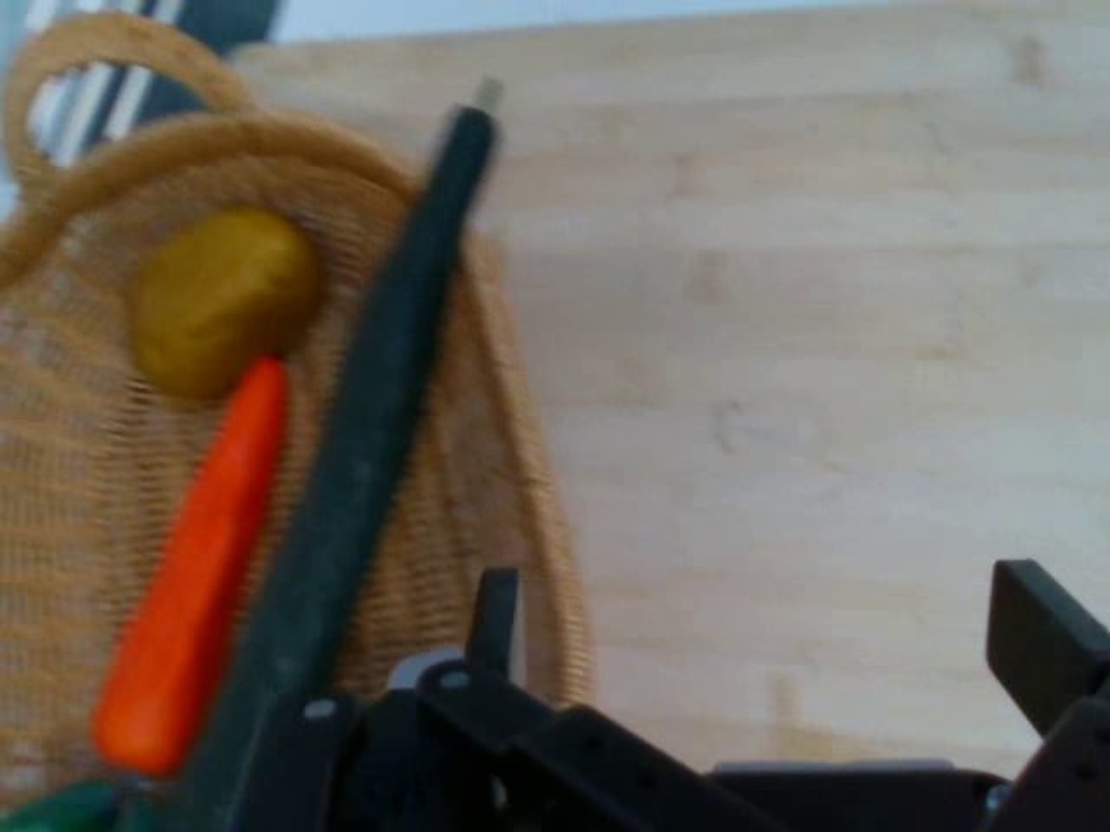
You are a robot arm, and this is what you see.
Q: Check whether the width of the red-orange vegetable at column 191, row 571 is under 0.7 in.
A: nope
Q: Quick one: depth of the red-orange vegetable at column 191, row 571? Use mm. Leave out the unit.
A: 417
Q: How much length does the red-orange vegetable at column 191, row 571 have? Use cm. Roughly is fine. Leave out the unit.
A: 17
